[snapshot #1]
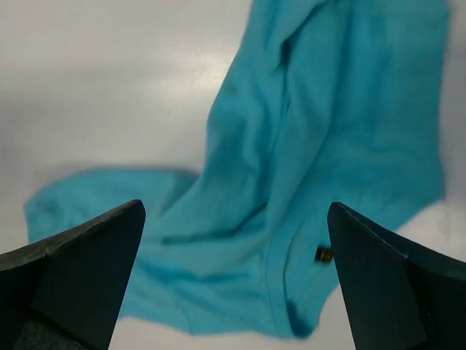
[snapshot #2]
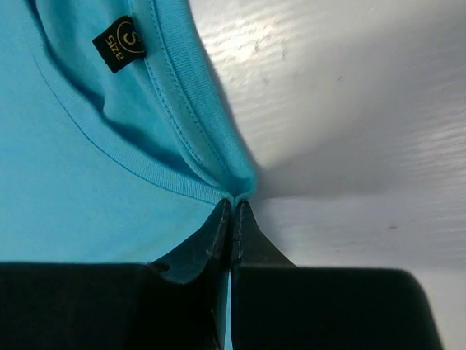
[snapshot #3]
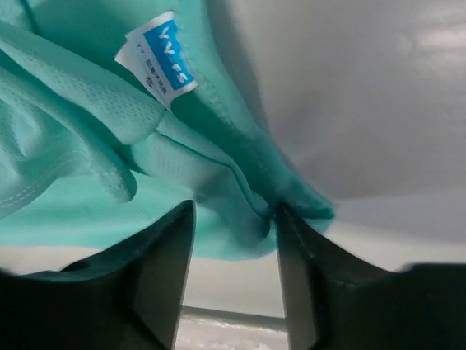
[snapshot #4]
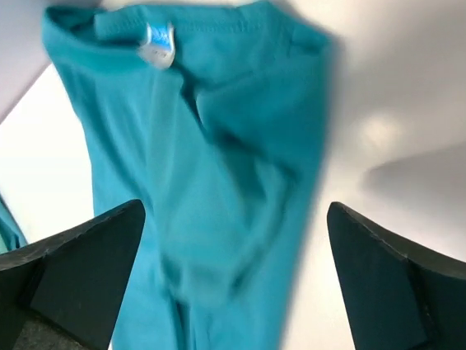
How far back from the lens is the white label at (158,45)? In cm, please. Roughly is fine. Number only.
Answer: 21
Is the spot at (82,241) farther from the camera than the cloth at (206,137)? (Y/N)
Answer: N
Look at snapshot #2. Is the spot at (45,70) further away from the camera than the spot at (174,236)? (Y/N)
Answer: N
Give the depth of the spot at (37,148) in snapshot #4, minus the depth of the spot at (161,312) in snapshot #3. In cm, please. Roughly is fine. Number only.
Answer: 28
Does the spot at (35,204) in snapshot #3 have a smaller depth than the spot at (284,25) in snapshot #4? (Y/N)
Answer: N
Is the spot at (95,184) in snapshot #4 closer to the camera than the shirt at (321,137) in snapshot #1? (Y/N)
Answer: N
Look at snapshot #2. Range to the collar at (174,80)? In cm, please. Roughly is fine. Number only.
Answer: 14
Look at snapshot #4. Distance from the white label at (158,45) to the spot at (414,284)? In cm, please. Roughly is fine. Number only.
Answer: 19
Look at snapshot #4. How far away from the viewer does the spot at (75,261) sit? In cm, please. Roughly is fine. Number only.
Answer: 9
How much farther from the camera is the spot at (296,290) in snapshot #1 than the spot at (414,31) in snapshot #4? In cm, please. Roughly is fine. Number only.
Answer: 18
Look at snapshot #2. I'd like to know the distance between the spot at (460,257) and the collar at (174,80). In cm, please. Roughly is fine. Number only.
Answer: 15
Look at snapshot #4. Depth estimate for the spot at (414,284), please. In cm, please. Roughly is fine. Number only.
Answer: 7
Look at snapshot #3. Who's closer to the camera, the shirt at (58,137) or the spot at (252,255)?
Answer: shirt at (58,137)
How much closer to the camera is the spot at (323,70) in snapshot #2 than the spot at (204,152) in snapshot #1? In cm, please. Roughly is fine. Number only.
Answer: 17
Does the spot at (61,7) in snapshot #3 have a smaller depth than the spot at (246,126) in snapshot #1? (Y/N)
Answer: Y
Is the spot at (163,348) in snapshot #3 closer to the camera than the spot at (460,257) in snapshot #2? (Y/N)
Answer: Y
